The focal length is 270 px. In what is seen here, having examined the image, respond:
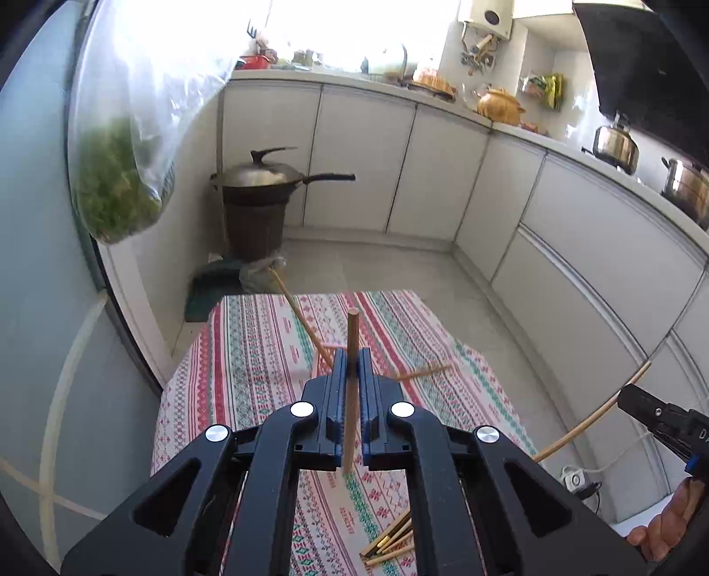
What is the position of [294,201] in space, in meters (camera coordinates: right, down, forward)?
(-0.269, -0.391, 1.158)

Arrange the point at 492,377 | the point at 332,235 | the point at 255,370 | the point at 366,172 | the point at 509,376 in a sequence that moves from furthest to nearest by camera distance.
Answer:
the point at 332,235
the point at 366,172
the point at 509,376
the point at 492,377
the point at 255,370

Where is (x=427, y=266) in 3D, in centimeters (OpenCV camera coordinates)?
(36.6, -11.5, 134.3)

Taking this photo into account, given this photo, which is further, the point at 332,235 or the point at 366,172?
the point at 332,235

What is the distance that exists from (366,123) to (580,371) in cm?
122.2

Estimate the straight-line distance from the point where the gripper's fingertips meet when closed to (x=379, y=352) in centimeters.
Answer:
37.8

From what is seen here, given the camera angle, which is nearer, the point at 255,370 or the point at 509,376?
the point at 255,370

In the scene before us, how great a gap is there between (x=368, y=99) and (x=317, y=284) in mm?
796

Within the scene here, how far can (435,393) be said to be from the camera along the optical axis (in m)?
0.447

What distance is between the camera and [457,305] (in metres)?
1.125

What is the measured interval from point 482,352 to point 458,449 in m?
0.977

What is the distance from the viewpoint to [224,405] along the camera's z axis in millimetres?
358

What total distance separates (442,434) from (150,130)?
0.768ft

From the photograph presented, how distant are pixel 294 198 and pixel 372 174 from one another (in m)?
0.361

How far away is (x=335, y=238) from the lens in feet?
4.345

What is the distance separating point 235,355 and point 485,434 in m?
0.450

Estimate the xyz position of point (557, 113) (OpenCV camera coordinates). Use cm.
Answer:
(123.0, -106.7, 104.5)

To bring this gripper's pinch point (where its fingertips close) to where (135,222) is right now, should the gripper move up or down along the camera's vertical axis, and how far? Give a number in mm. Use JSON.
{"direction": "up", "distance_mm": 84}

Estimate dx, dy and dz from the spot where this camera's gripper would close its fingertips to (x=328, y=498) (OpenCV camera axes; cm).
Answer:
(-3.5, 23.9, 15.0)

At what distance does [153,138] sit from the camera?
5.13 inches

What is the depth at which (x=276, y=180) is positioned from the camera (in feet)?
2.672

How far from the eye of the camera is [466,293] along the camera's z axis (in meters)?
1.215

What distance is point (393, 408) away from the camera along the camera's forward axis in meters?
0.078

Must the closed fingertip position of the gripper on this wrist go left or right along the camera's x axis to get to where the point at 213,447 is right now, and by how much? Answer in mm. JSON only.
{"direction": "left", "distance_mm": 38}

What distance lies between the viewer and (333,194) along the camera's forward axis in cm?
117.1

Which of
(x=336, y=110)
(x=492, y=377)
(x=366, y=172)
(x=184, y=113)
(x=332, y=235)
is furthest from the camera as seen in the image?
(x=332, y=235)

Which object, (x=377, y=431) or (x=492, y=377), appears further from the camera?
(x=492, y=377)
